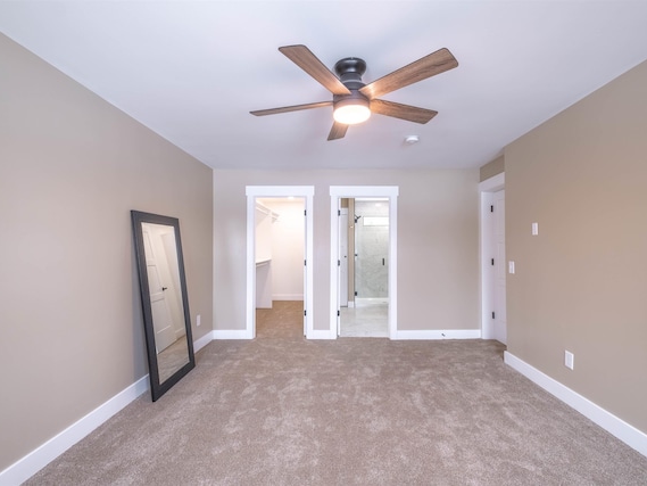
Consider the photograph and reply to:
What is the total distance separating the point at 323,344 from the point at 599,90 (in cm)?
357

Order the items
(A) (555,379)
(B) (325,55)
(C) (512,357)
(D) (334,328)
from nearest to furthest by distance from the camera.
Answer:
(B) (325,55) < (A) (555,379) < (C) (512,357) < (D) (334,328)

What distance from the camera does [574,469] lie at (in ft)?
5.24

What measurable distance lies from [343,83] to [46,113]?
1.79 metres

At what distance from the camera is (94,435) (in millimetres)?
1973

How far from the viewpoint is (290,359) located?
10.7 feet

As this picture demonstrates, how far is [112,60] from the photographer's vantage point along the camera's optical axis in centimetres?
173

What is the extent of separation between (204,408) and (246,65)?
8.19 ft

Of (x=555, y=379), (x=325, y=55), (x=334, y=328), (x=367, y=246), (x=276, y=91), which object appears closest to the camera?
(x=325, y=55)

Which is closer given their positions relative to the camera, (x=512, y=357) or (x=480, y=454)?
(x=480, y=454)

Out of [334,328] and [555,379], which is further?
[334,328]

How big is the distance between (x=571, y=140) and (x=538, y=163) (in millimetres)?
383

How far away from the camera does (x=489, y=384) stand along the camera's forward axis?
2597mm

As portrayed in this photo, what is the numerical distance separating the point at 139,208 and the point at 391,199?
2965 mm

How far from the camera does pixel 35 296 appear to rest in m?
1.67

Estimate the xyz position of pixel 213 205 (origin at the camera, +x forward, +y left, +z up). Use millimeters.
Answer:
(4022, 1543, 527)

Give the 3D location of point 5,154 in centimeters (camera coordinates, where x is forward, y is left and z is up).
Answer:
(152, 166, 46)

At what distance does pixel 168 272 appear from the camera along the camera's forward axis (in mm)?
2907

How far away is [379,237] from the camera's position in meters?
6.79

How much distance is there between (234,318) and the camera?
4.00 metres

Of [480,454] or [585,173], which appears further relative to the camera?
[585,173]

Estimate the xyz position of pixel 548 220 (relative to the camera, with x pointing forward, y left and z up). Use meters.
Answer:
(2.45, -1.99, 0.20)

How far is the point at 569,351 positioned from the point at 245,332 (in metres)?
3.54
